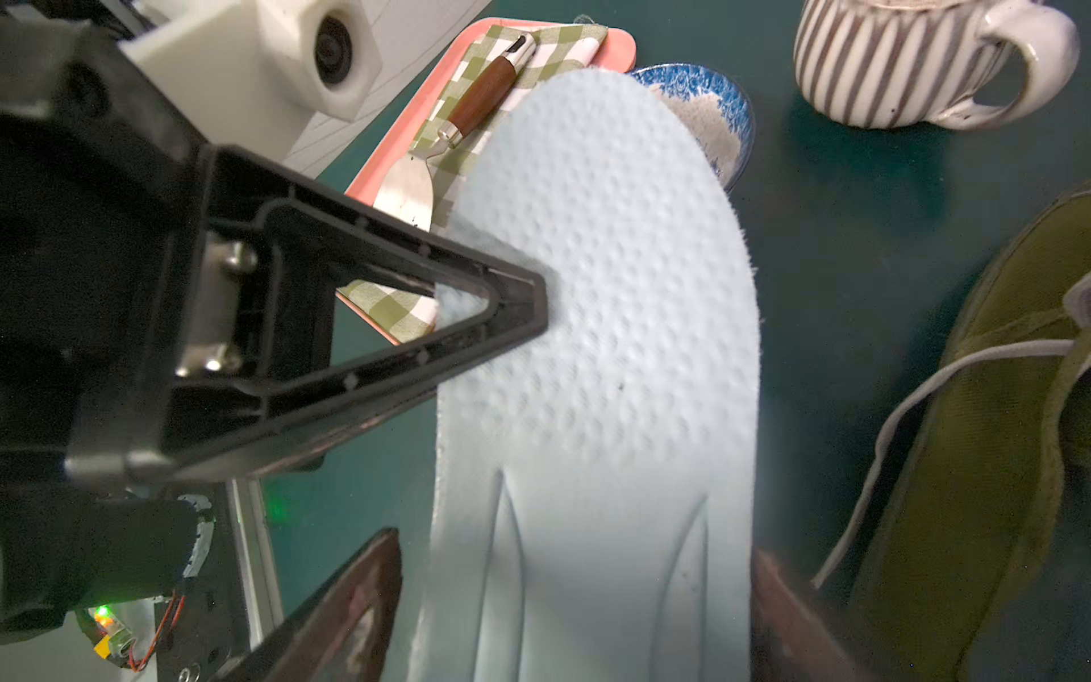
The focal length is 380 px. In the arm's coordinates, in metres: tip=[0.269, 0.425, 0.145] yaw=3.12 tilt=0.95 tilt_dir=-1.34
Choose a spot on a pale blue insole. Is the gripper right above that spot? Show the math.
Pale blue insole: at (600, 354)
Spot straight below the gripper: (553, 553)
Error right in the image ≈ 0.018 m
Error up in the image ≈ 0.041 m
Image right, in the arm's axes = (cos(yaw), sin(yaw)) = (cos(3.12), sin(3.12)) = (-1.000, 0.022)
Image up, in the arm's axes = (-sin(yaw), cos(yaw)) = (-0.022, -1.000)
Move = error right × image right + error up × image up = 0.018 × (-1.000, 0.022) + 0.041 × (-0.022, -1.000) = (-0.019, -0.041) m
Goal = tip + move = (0.269, 0.425) + (-0.019, -0.041) = (0.250, 0.384) m
Length of the move = √((-0.019)² + (-0.041)²) = 0.045 m
Lined up (within 0.02 m)? 0.045 ≥ 0.02, so no
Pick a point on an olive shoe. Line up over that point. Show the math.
Olive shoe: at (1002, 444)
Spot straight below the gripper: (553, 553)
Error right in the image ≈ 0.141 m
Error up in the image ≈ 0.032 m
Image right, in the arm's axes = (cos(yaw), sin(yaw)) = (cos(3.12), sin(3.12)) = (-1.000, 0.022)
Image up, in the arm's axes = (-sin(yaw), cos(yaw)) = (-0.022, -1.000)
Move = error right × image right + error up × image up = 0.141 × (-1.000, 0.022) + 0.032 × (-0.022, -1.000) = (-0.142, -0.029) m
Goal = tip + move = (0.269, 0.425) + (-0.142, -0.029) = (0.127, 0.396) m
Length of the move = √((-0.142)² + (-0.029)²) = 0.145 m
Lined up to begin with (within 0.02 m)? 0.145 ≥ 0.02, so no
